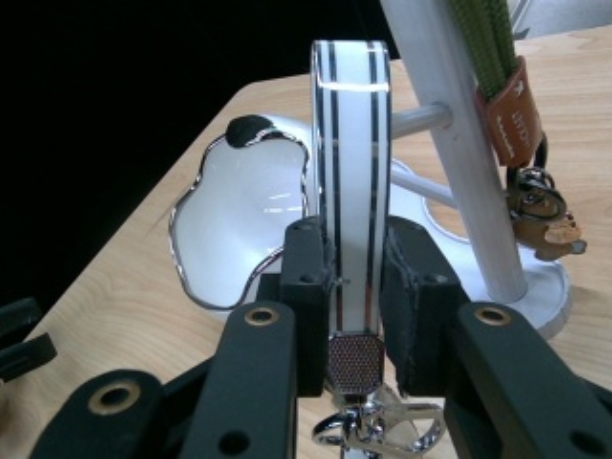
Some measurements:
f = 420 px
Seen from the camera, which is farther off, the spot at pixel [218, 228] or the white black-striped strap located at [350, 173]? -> The spot at pixel [218, 228]
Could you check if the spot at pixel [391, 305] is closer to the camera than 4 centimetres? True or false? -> False
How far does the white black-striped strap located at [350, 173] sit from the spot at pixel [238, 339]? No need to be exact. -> 4 centimetres
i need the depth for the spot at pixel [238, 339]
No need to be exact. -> 7 centimetres
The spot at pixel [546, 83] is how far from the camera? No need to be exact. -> 31 centimetres
